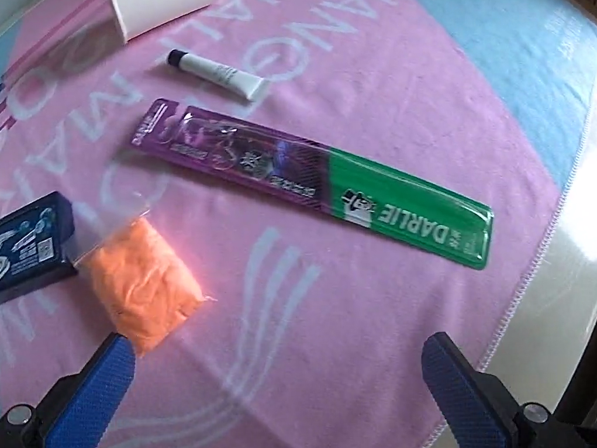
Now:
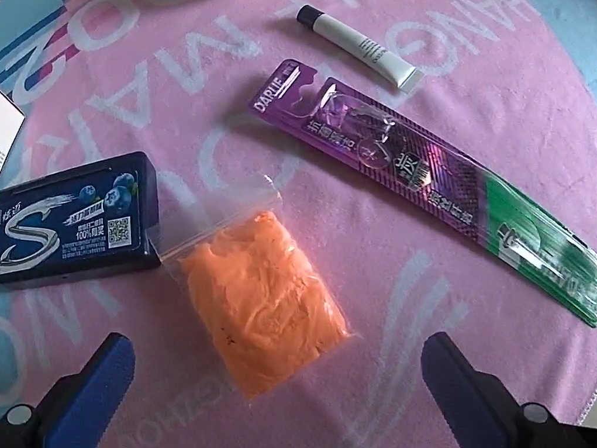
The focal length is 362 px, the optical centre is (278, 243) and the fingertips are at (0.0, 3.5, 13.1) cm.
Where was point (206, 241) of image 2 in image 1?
[101, 246]
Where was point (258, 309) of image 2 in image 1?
[133, 286]
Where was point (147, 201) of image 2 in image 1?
[62, 225]
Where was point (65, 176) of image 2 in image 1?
[10, 217]
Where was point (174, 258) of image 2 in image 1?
[82, 262]
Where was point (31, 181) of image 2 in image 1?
out of view
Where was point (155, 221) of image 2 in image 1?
[67, 238]
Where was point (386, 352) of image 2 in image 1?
[248, 313]
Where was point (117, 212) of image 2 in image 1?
[43, 236]
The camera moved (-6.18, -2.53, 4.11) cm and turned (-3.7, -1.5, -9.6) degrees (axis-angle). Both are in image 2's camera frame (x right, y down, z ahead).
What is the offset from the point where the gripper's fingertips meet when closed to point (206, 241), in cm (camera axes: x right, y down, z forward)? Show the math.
Match in image 1: (101, 246)
Lens distortion: too large to triangulate
Depth: about 14.2 cm
Right of the camera = (x - centre x) * depth / focal length = (206 - 278) * 14.2 / 362 = -2.8 cm
Down from the camera = (y - centre y) * depth / focal length = (241 - 243) * 14.2 / 362 = -0.1 cm
Offset = (right, down, depth) - fingertips = (-2.8, -0.1, 14.2) - (0.0, 3.5, 13.1) = (-2.8, -3.6, 1.1) cm
Is that point where the fingertips would close? no
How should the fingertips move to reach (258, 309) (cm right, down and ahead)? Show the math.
Match in image 1: (133, 286)
Lens distortion: too large to triangulate
Depth: about 13.1 cm
Right of the camera = (x - centre x) * depth / focal length = (258 - 278) * 13.1 / 362 = -0.7 cm
Down from the camera = (y - centre y) * depth / focal length = (309 - 243) * 13.1 / 362 = 2.4 cm
Offset = (right, down, depth) - fingertips = (-0.7, 2.4, 13.1) - (0.0, 3.5, 13.1) = (-0.7, -1.1, 0.0) cm
Is that point where the fingertips would close? yes
